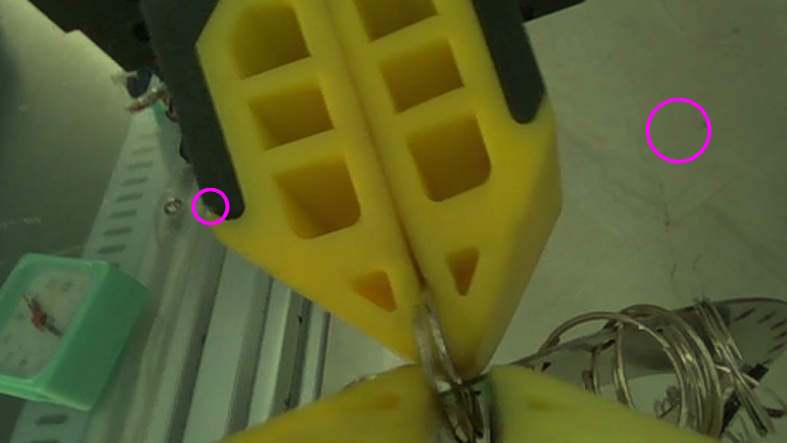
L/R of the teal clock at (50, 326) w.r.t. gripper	Left.
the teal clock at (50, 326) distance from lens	11.9 inches.
